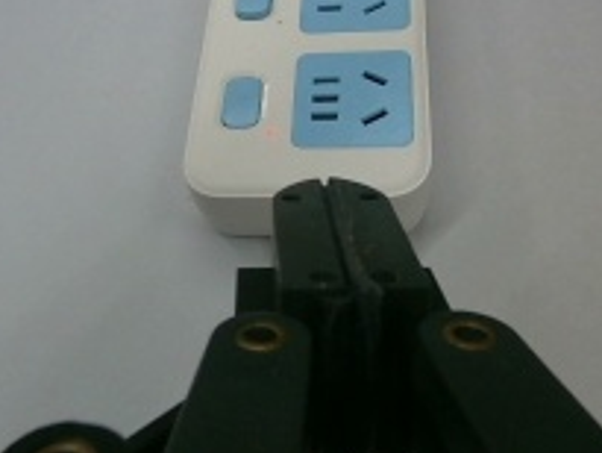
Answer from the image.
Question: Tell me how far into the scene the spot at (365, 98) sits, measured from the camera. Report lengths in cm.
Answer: 18.6 centimeters

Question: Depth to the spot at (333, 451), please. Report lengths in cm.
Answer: 7.8 centimeters

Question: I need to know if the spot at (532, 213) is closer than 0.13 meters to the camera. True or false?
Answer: false

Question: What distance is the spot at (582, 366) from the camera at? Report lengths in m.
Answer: 0.174 meters

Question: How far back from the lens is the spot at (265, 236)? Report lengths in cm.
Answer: 20.1 centimeters

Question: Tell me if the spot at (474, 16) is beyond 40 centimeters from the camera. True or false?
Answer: false

